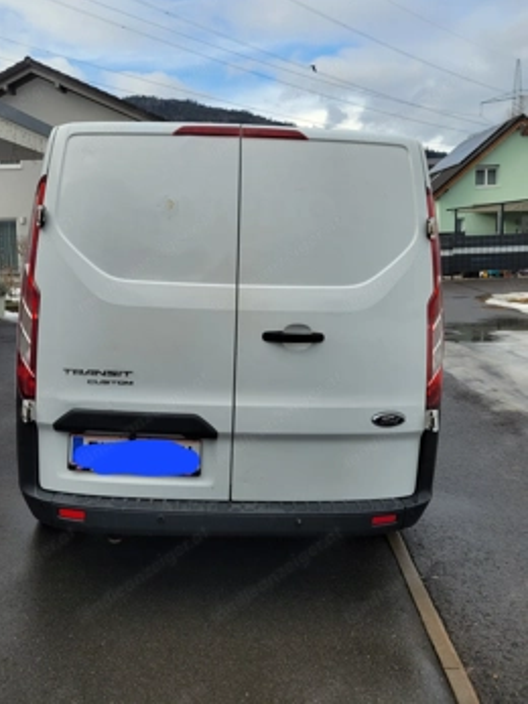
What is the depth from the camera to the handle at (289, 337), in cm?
242.8
